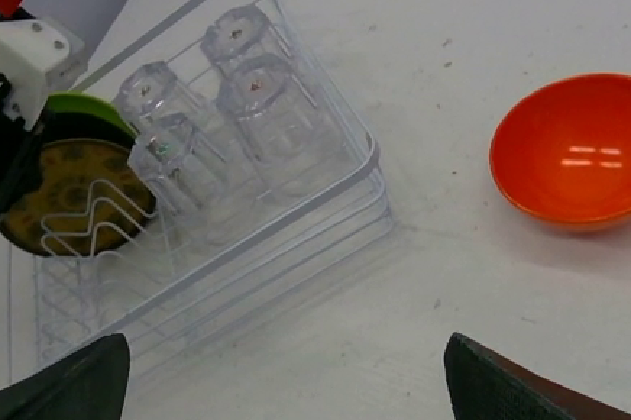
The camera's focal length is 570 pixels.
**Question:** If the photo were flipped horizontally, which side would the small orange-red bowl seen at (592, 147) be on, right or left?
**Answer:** Left.

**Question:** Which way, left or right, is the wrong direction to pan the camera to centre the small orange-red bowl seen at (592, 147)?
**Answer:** Left.

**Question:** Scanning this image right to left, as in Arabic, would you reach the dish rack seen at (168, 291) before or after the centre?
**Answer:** After.

